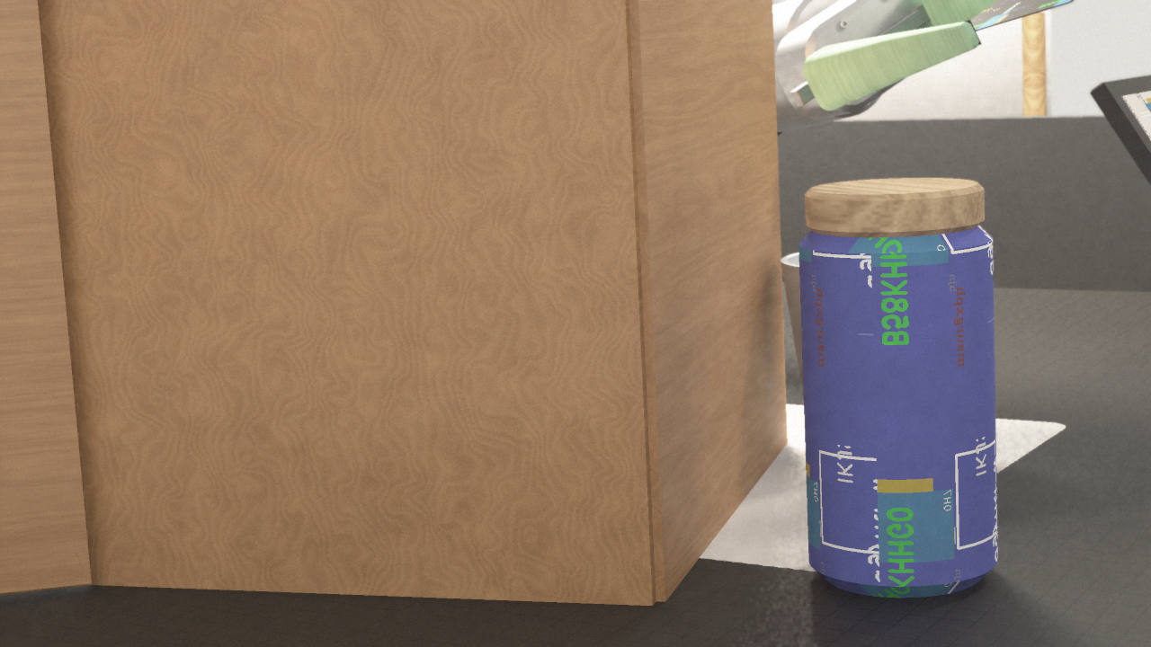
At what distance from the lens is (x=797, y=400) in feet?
3.444

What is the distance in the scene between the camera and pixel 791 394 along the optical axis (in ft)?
3.494

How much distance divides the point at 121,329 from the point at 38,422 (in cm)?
4.8

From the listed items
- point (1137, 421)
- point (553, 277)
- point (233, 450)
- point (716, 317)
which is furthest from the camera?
point (1137, 421)

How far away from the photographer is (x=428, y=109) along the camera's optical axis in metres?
0.692

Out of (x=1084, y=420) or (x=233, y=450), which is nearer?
(x=233, y=450)

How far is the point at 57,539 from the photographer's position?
0.749 metres

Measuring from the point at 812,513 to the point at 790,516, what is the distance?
102 millimetres

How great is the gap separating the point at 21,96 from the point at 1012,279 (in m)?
0.897

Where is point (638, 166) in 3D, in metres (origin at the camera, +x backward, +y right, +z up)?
(-0.680, 0.022, 0.055)

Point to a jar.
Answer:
(899,385)

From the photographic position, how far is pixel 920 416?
2.221 feet

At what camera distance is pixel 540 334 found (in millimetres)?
694

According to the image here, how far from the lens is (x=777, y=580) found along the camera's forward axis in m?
0.724

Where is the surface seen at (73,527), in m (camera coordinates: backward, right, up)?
(-0.750, -0.194, -0.079)

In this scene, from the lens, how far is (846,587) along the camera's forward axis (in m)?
0.702

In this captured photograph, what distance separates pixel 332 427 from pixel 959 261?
23.7 centimetres

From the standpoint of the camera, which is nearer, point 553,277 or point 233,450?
point 553,277
